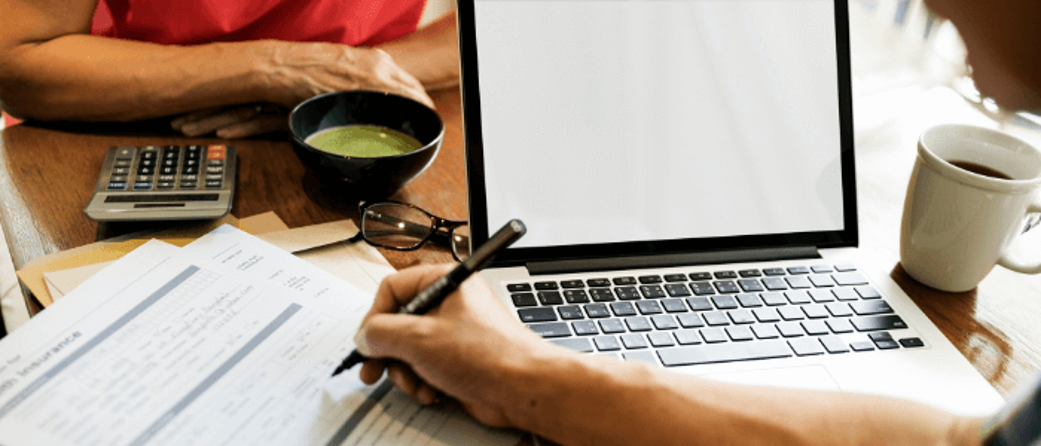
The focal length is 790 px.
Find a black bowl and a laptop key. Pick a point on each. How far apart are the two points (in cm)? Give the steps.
Black bowl: at (368, 115), depth ≈ 69.6 cm
Laptop key: at (723, 353), depth ≈ 49.8 cm
Gap across the image ≈ 31.6 cm
Depth gap = 69.6 − 49.8 = 19.8 cm
Distance = √(gap across the image² + depth gap²) = √(31.6² + 19.8²) = 37.3 cm
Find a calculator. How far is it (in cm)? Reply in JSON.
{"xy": [164, 183], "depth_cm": 61.2}
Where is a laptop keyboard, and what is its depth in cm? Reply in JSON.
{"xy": [714, 315], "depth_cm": 52.8}
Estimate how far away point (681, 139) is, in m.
0.579
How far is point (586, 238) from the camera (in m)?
0.565
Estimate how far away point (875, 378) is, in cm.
49.5
